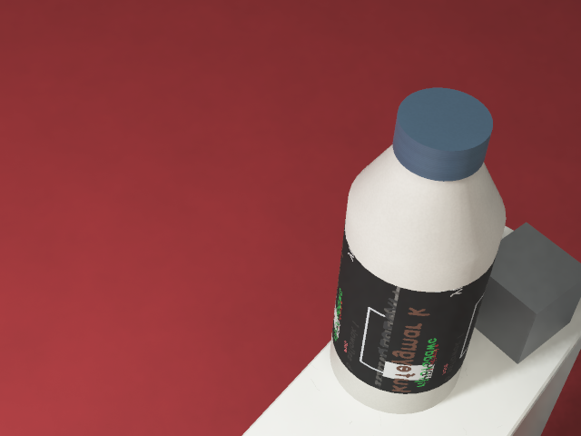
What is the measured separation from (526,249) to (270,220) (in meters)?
0.356

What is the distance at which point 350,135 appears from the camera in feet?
2.604

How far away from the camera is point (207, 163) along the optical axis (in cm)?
76.5

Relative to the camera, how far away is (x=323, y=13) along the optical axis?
0.913 meters

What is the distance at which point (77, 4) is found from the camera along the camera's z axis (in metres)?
0.908

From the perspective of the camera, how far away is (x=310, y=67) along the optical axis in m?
0.854

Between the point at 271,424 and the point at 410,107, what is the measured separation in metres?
0.143

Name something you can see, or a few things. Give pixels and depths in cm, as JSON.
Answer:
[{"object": "bottle", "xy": [417, 255], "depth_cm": 30.4}]

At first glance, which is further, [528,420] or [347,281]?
[528,420]

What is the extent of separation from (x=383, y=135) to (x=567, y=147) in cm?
15.7

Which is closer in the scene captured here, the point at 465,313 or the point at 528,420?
the point at 465,313

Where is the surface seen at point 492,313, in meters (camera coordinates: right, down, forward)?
(0.084, 0.040, 0.387)

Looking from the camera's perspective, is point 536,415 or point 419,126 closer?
point 419,126

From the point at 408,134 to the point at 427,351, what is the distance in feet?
0.302

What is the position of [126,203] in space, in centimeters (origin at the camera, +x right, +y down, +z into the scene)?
(-12.8, -1.2, 73.1)

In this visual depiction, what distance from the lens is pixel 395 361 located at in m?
0.346

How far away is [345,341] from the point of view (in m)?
0.358

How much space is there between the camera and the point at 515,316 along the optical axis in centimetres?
37.6
